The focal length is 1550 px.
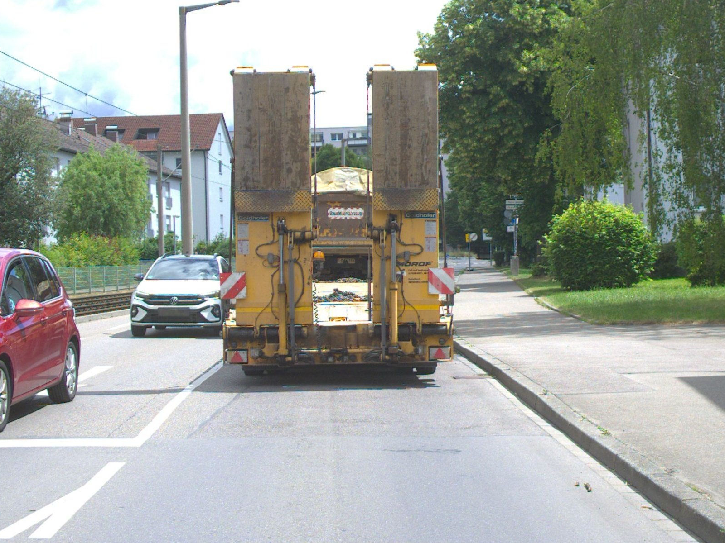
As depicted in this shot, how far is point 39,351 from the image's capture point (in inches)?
559

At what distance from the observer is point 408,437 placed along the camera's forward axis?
1346 cm

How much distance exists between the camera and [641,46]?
1110 inches

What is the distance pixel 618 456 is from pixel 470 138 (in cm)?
5267

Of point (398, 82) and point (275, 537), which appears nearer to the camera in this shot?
point (275, 537)

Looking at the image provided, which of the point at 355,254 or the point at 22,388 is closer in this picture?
the point at 22,388

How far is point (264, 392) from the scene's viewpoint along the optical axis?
56.2ft

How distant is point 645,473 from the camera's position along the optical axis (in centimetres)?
1039

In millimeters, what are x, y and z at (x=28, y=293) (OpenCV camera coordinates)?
(-3034, 203, 14092)

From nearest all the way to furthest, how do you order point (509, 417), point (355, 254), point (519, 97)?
point (509, 417) < point (355, 254) < point (519, 97)

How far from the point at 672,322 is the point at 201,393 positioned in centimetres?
1286

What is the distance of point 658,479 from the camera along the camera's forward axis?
33.2 feet

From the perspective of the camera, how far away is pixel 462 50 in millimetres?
64230

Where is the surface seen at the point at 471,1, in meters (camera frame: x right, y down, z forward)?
(4.63, -11.41, 65.92)

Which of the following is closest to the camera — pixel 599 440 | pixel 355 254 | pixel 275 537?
pixel 275 537

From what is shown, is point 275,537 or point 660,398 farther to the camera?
point 660,398

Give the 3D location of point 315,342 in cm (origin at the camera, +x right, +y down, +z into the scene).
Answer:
(-50, 75, 1644)

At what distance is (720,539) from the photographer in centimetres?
819

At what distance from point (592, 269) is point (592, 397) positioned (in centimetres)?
3033

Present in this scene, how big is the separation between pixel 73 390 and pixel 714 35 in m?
17.0

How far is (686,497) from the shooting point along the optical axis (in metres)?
9.41

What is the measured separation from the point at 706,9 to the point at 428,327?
532 inches

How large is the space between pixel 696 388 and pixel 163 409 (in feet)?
17.8
